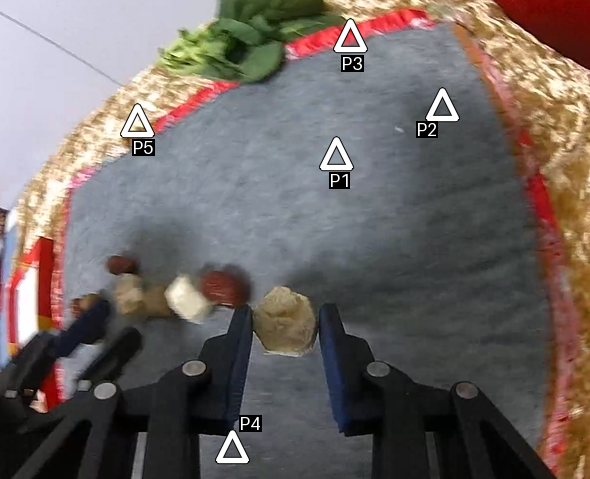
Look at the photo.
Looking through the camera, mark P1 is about 14.6 centimetres away.
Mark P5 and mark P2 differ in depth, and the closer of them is mark P2.
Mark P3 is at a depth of 14.5 centimetres.
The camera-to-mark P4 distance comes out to 13.3 centimetres.
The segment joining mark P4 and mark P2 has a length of 20.8 centimetres.
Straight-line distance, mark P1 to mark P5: 22.2 centimetres.
